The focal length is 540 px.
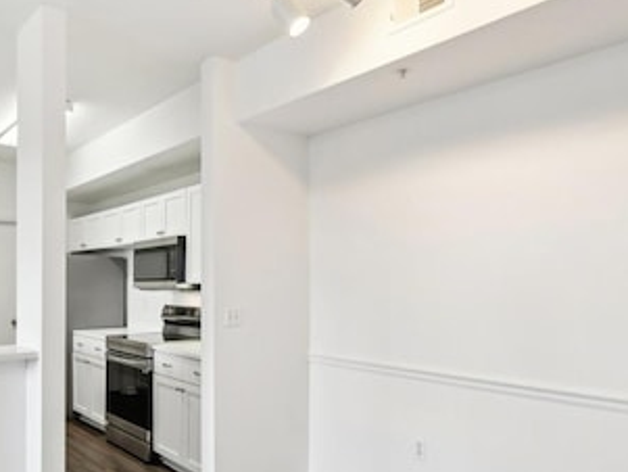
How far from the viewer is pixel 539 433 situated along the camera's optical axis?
2807 millimetres

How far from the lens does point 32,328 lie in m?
2.40

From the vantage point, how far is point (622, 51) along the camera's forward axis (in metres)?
2.75

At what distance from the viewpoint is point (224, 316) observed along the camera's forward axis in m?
3.21

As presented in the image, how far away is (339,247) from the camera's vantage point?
3.63 metres

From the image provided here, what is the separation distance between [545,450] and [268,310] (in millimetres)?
1599

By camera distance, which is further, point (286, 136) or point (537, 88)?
point (286, 136)

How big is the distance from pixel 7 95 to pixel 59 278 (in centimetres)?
183

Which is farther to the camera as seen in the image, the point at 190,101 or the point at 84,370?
the point at 84,370

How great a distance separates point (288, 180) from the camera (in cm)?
369

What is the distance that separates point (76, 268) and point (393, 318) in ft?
11.7

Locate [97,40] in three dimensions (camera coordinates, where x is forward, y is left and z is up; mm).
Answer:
(2945, 1217, 1087)

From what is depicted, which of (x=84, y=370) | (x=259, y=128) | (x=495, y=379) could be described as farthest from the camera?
(x=84, y=370)

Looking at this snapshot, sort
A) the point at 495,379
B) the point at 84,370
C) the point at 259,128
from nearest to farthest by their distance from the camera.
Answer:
the point at 495,379, the point at 259,128, the point at 84,370

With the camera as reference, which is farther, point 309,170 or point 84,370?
point 84,370

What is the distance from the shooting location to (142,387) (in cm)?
395

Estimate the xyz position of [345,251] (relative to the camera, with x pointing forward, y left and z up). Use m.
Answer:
(3.60, -0.15, -0.11)

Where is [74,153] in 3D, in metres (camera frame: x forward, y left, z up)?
(5.20, 2.43, 0.85)

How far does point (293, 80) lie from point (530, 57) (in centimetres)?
108

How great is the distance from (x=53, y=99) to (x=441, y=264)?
2198 mm

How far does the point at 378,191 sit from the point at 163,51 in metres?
1.51

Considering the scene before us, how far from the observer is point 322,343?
3.65m

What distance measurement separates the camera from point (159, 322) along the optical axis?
5.09m
